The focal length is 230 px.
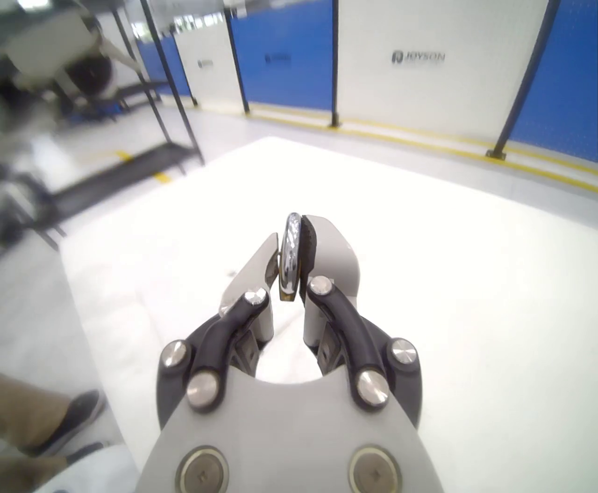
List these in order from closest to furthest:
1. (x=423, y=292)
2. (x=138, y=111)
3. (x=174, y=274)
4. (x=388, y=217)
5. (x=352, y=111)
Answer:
(x=423, y=292) < (x=174, y=274) < (x=388, y=217) < (x=352, y=111) < (x=138, y=111)

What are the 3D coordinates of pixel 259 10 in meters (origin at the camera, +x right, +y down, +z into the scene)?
(-0.368, -2.398, 2.252)

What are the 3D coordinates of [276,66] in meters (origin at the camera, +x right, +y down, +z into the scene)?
(-0.215, -1.992, 2.560)

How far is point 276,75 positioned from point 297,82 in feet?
1.087

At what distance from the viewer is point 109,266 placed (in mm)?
350

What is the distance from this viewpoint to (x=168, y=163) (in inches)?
43.55

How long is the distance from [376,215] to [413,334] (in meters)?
0.202

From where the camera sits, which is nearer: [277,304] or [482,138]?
[277,304]

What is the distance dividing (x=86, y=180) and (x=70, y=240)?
92.1 centimetres

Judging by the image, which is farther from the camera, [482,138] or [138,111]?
[138,111]

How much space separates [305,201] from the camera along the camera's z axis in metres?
0.432

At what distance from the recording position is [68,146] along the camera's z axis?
278.1cm

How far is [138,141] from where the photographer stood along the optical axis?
2.671 meters

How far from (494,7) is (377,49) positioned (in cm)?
81.8

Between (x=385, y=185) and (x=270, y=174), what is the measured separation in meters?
0.253

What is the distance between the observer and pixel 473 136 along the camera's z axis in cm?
169.1

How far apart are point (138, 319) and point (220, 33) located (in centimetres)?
376.6

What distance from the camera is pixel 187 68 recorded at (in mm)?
3517

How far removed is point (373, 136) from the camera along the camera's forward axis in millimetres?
2070

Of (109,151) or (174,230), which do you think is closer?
(174,230)

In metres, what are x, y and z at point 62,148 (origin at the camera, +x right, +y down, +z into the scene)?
(-3.056, -1.162, 2.752)

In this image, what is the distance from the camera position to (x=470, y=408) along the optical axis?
0.606 feet

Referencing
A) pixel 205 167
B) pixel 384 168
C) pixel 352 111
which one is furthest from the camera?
pixel 352 111
